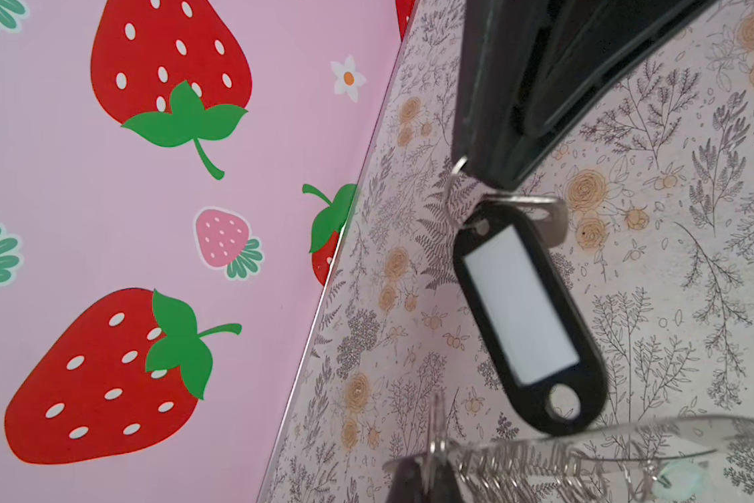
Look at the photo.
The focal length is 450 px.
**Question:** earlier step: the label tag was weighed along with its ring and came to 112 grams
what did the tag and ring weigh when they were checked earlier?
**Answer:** they weighed 112 grams together.

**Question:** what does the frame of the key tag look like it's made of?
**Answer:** black plastic

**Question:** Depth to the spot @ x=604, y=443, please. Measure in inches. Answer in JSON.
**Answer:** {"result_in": 13.2}

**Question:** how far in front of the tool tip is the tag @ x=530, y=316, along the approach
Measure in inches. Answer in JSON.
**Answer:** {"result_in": 0.5}

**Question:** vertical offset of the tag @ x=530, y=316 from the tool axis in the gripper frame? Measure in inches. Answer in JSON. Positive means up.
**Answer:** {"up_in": 1.2}

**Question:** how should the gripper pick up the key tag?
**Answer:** grip it gently by its flat sides

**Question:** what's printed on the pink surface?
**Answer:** strawberries and a small white flower

